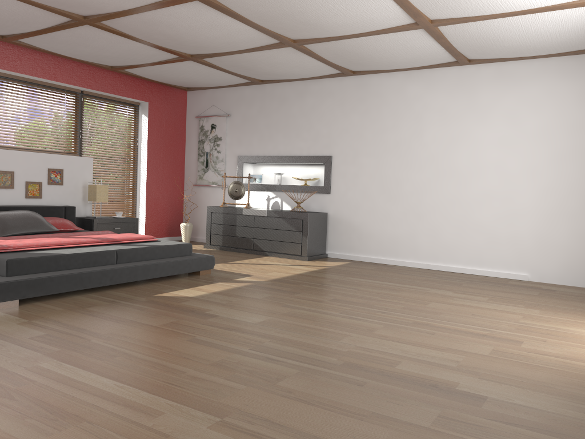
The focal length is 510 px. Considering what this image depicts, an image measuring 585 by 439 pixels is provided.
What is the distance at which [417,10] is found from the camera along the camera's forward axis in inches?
160

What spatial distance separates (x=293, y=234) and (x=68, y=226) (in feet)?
8.69

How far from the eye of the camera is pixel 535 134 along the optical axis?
18.0 ft

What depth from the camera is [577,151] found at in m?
5.29

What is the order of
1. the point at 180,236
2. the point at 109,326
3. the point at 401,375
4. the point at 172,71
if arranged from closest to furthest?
the point at 401,375 → the point at 109,326 → the point at 172,71 → the point at 180,236

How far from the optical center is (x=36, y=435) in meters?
1.72

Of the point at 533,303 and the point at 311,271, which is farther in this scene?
the point at 311,271

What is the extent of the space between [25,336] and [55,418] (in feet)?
3.75

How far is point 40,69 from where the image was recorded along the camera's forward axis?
610 centimetres

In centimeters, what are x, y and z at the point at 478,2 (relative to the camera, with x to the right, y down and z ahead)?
(139, -162, 378)

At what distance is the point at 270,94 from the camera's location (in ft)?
24.1

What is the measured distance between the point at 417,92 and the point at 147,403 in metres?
5.20

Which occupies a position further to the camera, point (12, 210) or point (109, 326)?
point (12, 210)

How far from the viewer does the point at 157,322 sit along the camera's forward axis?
10.6ft

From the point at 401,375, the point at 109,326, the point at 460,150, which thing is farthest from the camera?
the point at 460,150

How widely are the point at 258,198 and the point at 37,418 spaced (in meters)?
5.75

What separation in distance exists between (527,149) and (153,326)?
14.5ft

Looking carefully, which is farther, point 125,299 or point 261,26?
point 261,26

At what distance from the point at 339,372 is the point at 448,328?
124 cm

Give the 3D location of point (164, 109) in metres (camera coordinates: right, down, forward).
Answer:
(-1.97, -1.70, 7.81)

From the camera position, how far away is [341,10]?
4054 millimetres

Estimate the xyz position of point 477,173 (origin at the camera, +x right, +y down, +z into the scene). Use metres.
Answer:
(2.13, -0.53, 5.83)

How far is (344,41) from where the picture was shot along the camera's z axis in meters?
4.99
